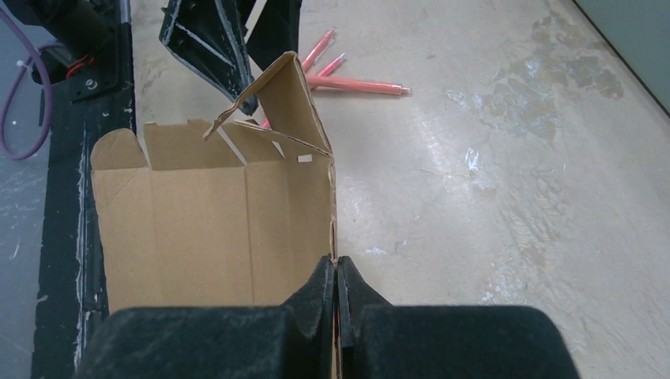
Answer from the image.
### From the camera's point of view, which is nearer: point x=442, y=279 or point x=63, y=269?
point x=442, y=279

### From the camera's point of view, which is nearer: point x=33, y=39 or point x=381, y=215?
point x=381, y=215

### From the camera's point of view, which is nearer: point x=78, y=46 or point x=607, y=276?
point x=607, y=276

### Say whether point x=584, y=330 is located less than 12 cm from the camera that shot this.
no

